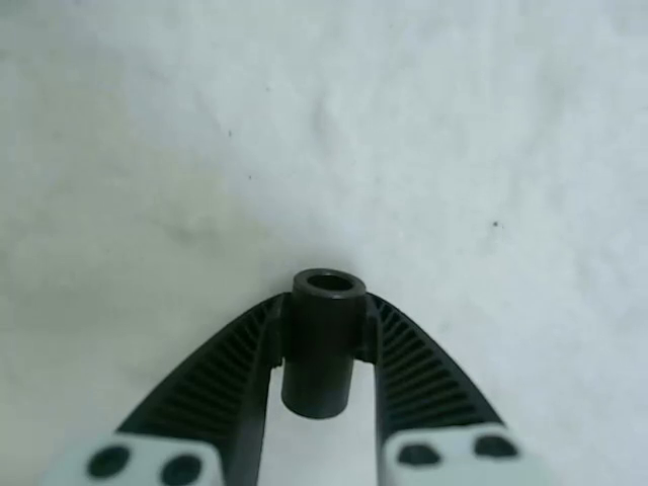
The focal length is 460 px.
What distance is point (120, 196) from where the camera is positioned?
119 millimetres

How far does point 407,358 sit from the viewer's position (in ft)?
0.329

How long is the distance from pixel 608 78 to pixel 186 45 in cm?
10.6

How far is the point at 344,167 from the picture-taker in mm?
120

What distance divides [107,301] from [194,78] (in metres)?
0.064

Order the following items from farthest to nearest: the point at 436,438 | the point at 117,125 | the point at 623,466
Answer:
the point at 623,466, the point at 117,125, the point at 436,438

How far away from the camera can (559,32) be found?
11.3cm

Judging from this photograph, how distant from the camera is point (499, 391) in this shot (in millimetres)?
136

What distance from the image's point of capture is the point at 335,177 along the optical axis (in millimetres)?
120

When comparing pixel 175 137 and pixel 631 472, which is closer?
pixel 175 137

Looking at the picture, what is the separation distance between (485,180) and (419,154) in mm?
19

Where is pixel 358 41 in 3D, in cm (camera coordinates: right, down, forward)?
(0.6, -5.0, 11.3)

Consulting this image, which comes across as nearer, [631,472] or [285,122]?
[285,122]

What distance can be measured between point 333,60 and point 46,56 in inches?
2.73

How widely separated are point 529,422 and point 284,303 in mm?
84

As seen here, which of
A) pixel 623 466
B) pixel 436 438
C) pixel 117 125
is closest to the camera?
pixel 436 438

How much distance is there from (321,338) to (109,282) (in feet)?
0.196

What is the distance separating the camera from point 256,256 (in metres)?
0.124

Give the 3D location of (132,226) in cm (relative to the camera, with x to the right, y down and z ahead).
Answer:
(-5.3, -0.5, 12.1)

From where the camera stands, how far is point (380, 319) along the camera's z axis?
0.111 m

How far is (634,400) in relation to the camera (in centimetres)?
14.0

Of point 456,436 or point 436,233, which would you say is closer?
point 456,436

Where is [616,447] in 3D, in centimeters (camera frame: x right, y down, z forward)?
(8.8, 6.4, 14.3)
